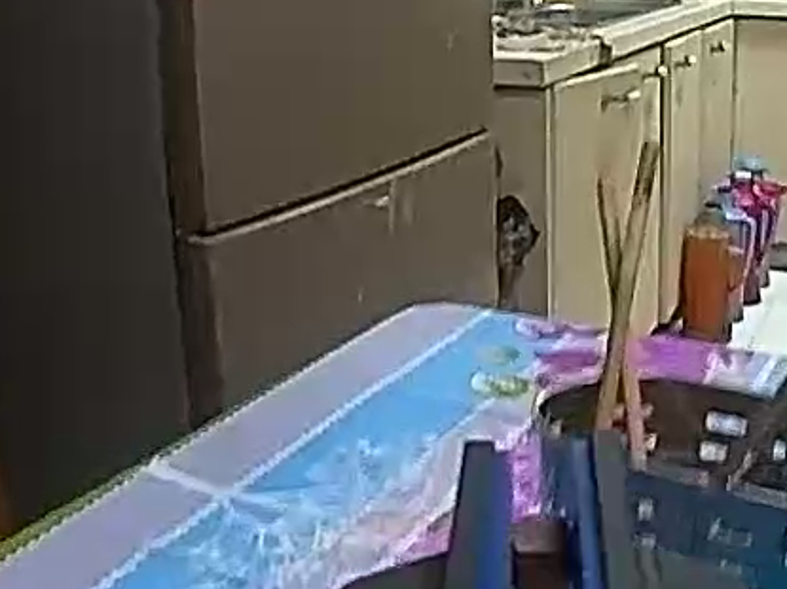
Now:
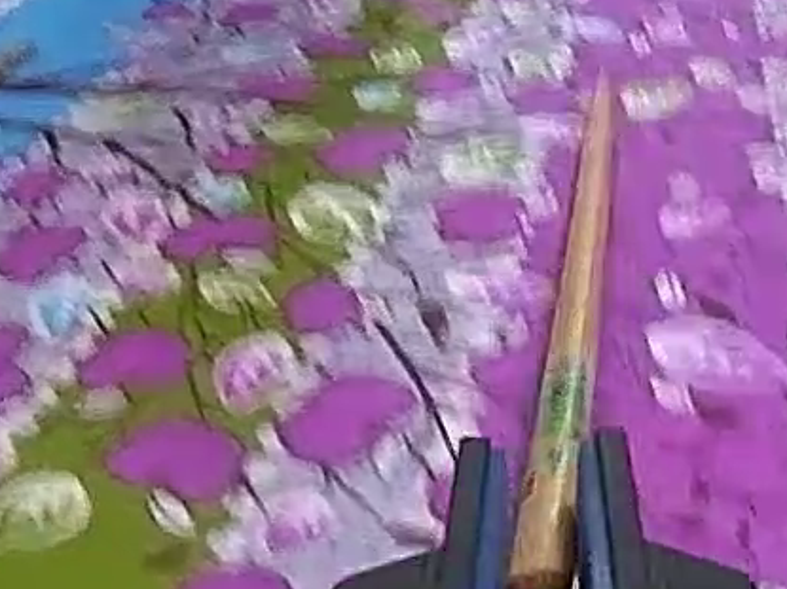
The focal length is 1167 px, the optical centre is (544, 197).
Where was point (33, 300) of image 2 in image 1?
out of view
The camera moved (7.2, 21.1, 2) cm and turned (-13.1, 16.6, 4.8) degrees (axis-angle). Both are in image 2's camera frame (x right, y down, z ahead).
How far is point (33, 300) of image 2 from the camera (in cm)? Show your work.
Same point in image 1: out of view, so can't triangulate
Depth by eye ~ 23.3 cm
